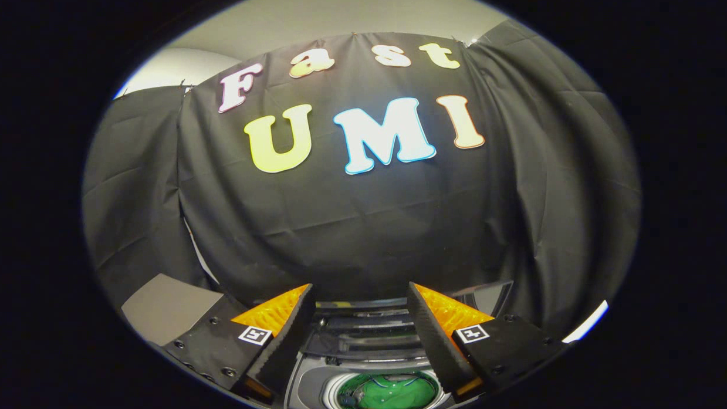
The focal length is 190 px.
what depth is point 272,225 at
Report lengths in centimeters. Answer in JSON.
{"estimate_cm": 74.8}
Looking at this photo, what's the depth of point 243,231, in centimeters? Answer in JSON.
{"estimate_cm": 74.4}
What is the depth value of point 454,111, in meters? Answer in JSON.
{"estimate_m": 0.661}
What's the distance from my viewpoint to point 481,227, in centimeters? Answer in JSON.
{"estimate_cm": 75.7}
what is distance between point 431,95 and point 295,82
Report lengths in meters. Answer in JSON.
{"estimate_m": 0.631}
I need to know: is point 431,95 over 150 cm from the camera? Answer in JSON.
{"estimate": false}
